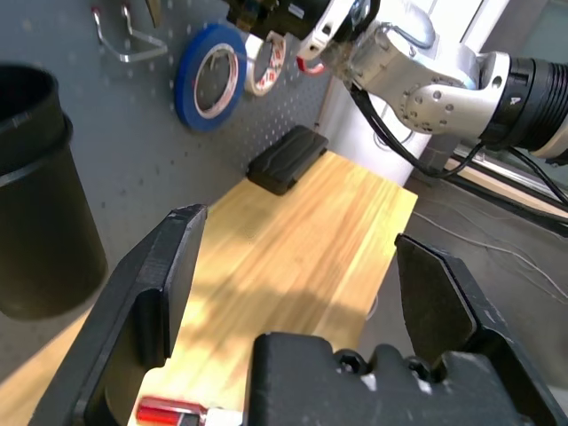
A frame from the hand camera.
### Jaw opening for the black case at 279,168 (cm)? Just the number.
8.3

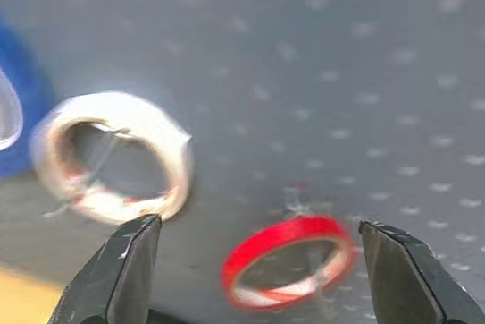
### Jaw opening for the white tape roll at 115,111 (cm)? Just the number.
9.5

